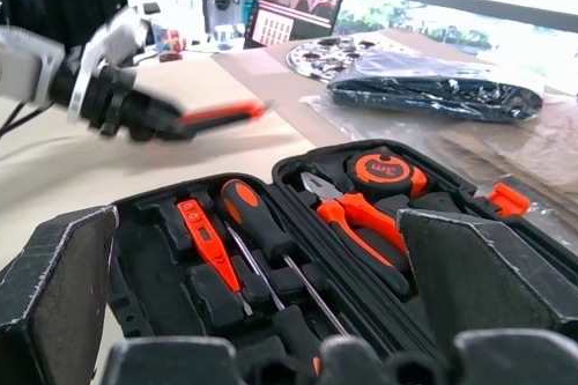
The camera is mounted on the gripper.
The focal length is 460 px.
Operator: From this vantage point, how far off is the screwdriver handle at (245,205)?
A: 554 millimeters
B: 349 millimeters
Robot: B
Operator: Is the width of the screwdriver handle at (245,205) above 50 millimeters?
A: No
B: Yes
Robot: A
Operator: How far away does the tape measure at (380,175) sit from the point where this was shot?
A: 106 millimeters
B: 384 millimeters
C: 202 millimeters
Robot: B
